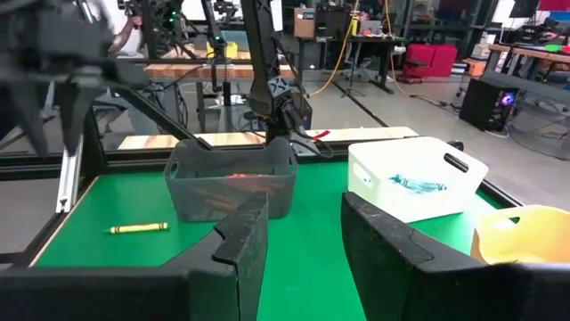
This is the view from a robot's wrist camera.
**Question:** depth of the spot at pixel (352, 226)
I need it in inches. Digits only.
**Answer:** 3.6

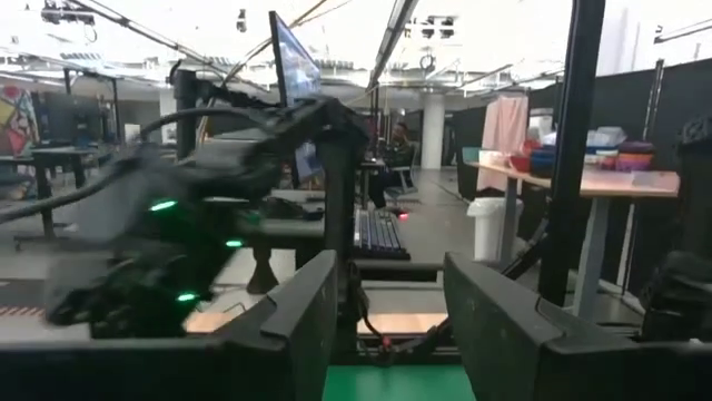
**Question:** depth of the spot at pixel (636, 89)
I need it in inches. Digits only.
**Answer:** 99.3

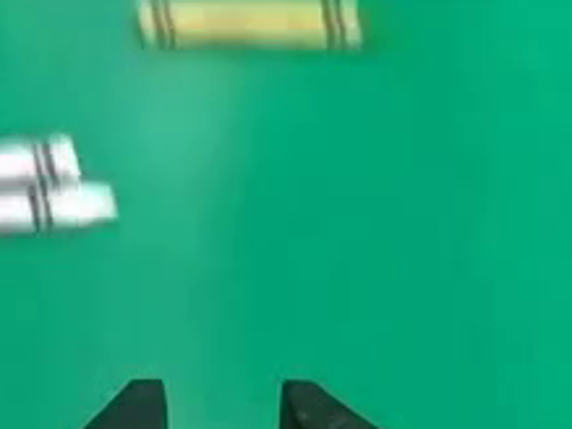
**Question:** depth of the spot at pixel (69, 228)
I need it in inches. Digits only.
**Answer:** 10.6

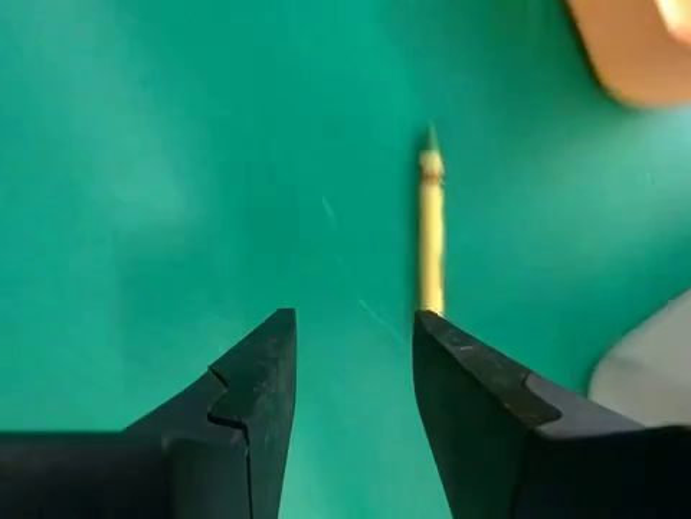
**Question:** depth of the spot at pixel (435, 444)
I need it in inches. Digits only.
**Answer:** 3.7

